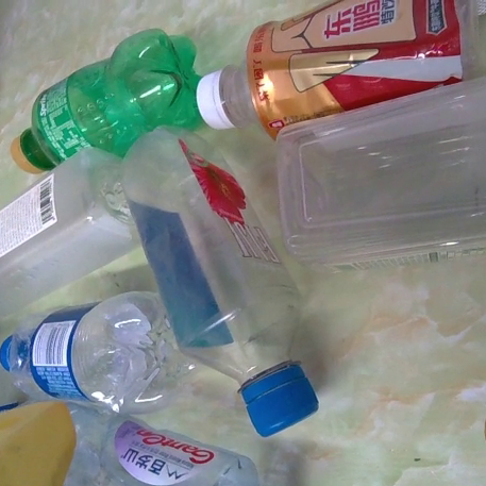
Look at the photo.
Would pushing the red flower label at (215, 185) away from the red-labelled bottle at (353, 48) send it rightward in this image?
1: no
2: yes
1
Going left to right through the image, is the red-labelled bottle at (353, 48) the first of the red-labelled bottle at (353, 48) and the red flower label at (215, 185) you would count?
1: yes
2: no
2
